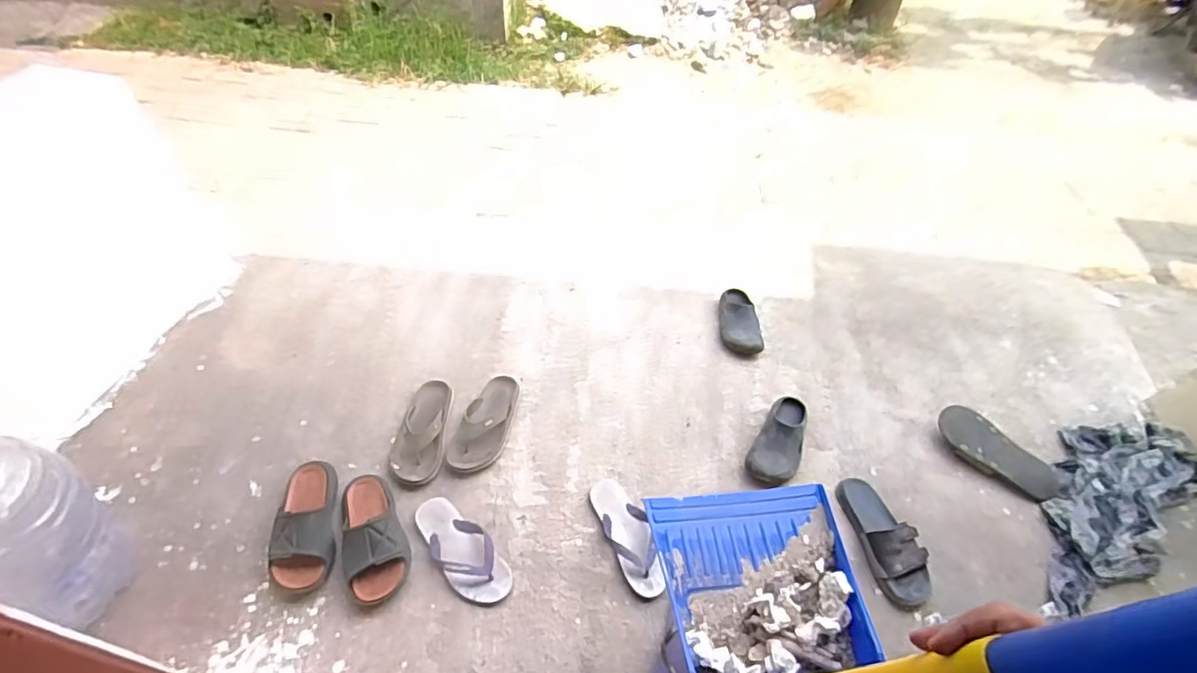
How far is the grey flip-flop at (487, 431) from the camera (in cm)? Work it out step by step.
Endpoints: (511, 376), (462, 474)
True size ~ 25.2 cm
Size in the image = sqrt((511 - 462)**2 + (474 - 376)**2) = 110 px
Focal length ~ 560 px
Depth = focal length * true size / size in the image = 560 * 25.2 / 110 = 128.3 cm
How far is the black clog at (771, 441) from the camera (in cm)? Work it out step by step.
Endpoints: (802, 402), (760, 485)
True size ~ 21.4 cm
Size in the image = sqrt((802 - 760)**2 + (485 - 402)**2) = 93 px
Depth = focal length * true size / size in the image = 560 * 21.4 / 93 = 128.9 cm
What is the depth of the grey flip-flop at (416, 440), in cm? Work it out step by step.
Endpoints: (441, 380), (406, 487)
True size ~ 25.5 cm
Size in the image = sqrt((441 - 406)**2 + (487 - 380)**2) = 113 px
Depth = focal length * true size / size in the image = 560 * 25.5 / 113 = 126.4 cm
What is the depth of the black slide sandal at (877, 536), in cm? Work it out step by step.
Endpoints: (857, 478), (918, 609)
True size ~ 29.8 cm
Size in the image = sqrt((918 - 857)**2 + (609 - 478)**2) = 145 px
Depth = focal length * true size / size in the image = 560 * 29.8 / 145 = 115.1 cm
